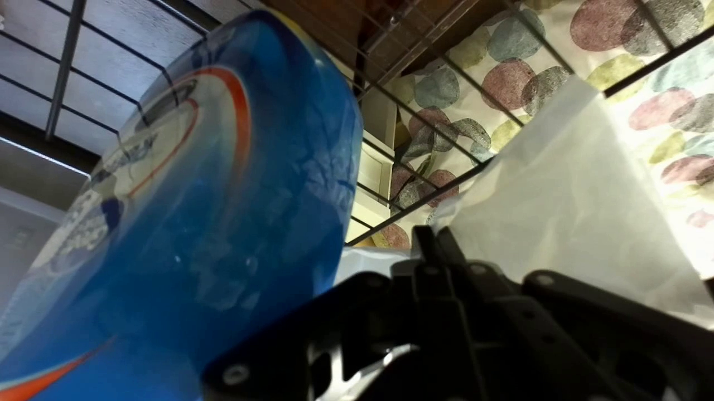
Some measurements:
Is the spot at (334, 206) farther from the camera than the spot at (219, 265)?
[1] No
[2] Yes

2

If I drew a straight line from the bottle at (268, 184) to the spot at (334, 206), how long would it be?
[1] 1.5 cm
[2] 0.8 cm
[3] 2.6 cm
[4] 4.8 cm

3

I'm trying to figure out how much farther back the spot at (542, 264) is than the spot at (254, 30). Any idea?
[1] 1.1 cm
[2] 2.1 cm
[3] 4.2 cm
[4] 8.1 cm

3

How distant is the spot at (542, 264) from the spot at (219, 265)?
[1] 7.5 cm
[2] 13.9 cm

2

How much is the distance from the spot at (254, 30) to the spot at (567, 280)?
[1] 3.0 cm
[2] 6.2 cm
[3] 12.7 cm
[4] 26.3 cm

3

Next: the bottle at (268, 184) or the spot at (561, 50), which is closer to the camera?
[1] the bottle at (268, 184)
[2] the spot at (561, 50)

1

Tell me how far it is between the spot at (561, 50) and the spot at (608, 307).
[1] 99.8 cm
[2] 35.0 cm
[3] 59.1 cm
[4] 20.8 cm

1

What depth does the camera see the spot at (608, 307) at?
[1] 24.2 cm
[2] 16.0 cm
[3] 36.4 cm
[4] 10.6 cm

4

